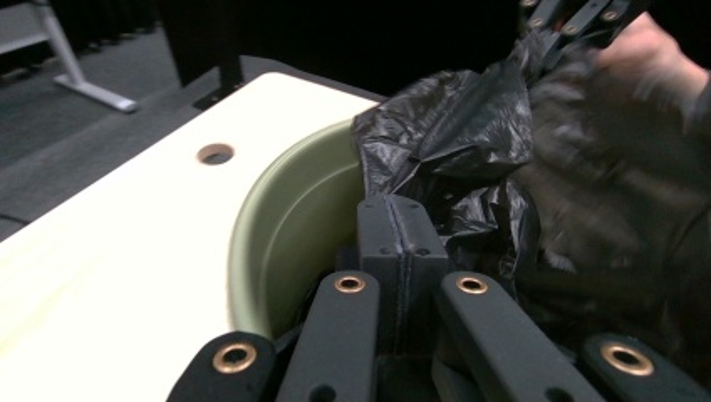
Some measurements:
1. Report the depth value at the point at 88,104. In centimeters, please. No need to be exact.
167 centimeters
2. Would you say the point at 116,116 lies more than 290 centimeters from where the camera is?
no
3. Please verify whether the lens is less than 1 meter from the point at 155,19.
no
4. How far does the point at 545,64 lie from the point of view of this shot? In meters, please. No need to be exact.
0.21 meters
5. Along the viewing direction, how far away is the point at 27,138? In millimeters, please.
1471 millimeters
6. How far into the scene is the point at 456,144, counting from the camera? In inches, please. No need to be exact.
6 inches
